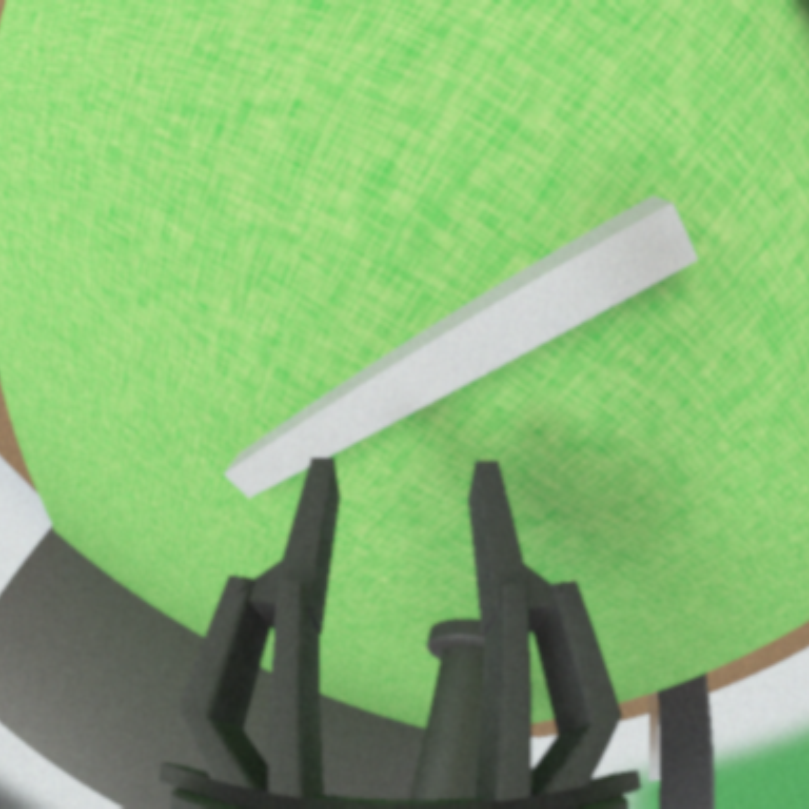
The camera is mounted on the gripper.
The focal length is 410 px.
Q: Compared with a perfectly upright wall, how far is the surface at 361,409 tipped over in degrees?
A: 90 deg.
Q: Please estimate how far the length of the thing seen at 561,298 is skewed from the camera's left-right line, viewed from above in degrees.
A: 39 deg.
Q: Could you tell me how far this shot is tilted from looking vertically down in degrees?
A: 38 deg.
